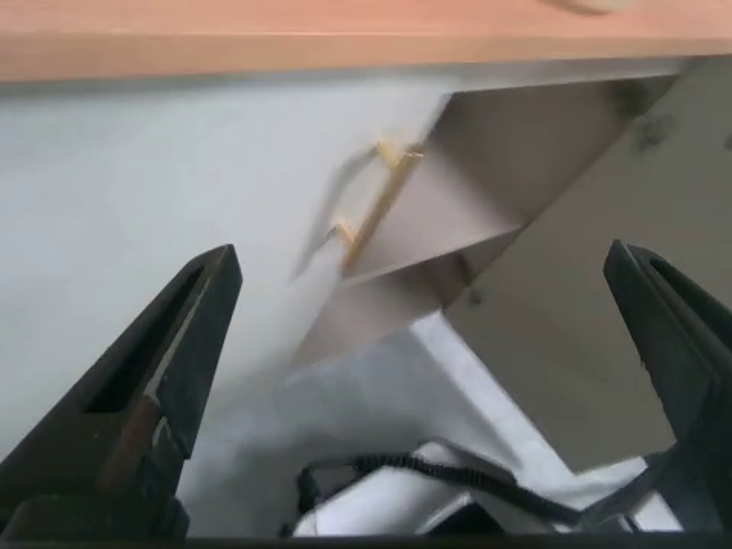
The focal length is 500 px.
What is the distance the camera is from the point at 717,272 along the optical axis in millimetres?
569

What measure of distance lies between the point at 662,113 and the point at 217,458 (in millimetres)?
788

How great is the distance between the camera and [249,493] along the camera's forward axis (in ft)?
2.581

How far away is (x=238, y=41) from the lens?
186 mm

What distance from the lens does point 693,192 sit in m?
0.556

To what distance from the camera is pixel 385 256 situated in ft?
2.104

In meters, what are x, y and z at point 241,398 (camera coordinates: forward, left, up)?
(0.746, 0.185, -0.186)

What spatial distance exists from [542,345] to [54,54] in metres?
0.798

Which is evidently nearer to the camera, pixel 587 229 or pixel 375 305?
pixel 587 229

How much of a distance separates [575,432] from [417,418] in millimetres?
294

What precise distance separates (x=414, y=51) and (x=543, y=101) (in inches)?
20.07

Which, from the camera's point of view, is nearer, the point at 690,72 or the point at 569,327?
the point at 690,72

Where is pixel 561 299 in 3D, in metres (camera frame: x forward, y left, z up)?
(0.756, -0.307, -0.039)

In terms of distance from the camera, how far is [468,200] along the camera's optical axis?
2.488 ft

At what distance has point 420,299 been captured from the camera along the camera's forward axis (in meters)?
0.985

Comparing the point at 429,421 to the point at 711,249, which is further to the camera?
the point at 429,421

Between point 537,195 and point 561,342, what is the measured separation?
9.62 inches

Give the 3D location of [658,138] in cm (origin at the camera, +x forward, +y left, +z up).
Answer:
(56.5, -34.6, 16.2)

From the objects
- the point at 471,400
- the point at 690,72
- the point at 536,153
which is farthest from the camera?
the point at 471,400

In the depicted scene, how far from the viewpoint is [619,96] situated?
590mm

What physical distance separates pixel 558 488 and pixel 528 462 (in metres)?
0.080

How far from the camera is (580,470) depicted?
0.879 m

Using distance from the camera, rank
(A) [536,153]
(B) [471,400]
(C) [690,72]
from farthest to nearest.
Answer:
(B) [471,400], (A) [536,153], (C) [690,72]
